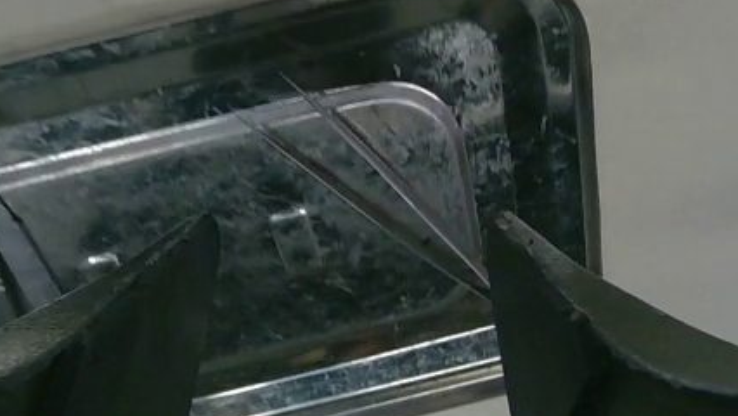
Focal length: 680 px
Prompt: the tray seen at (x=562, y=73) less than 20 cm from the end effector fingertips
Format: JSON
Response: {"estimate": true}

